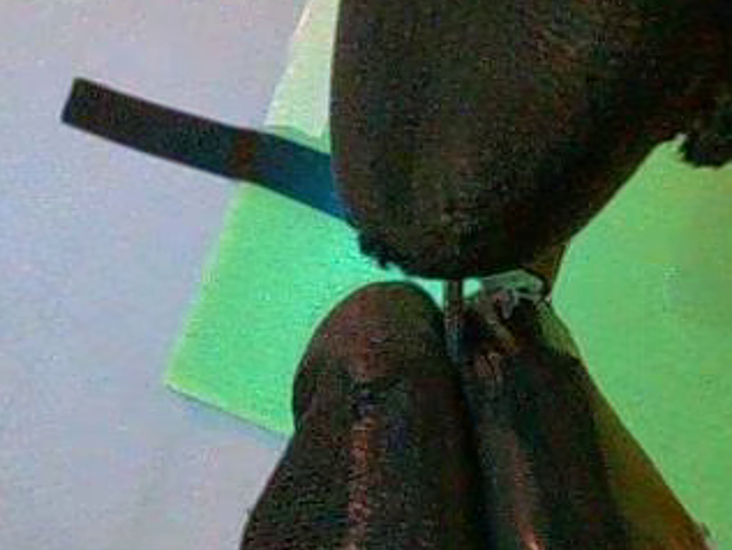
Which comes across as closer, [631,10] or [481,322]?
[631,10]

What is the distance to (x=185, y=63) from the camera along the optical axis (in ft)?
1.07

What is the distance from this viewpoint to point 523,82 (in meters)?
0.06

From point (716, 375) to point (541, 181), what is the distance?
0.727ft

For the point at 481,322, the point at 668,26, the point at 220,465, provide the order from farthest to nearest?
the point at 220,465 > the point at 481,322 > the point at 668,26

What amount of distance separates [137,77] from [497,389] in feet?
0.94

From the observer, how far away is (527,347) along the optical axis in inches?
2.89

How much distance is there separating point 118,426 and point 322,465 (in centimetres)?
26.1

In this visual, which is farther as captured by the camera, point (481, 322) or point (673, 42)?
point (481, 322)

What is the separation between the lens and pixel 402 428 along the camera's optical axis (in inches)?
2.64

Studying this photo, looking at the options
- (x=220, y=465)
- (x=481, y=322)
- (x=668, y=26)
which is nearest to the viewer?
(x=668, y=26)

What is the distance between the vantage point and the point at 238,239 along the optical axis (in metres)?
0.31

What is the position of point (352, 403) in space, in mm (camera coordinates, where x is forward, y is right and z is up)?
(69, -1, -9)

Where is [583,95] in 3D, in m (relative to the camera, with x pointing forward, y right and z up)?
(0.060, 0.014, 0.011)

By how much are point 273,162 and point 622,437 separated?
25.5cm

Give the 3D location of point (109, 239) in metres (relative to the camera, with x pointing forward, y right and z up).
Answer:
(0.324, -0.088, 0.012)

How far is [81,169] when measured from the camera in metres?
0.33

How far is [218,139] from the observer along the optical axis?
31.9 centimetres

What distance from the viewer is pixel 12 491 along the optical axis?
0.32m

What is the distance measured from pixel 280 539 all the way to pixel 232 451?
245mm

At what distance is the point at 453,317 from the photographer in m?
0.08

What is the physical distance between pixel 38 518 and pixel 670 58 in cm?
30.4
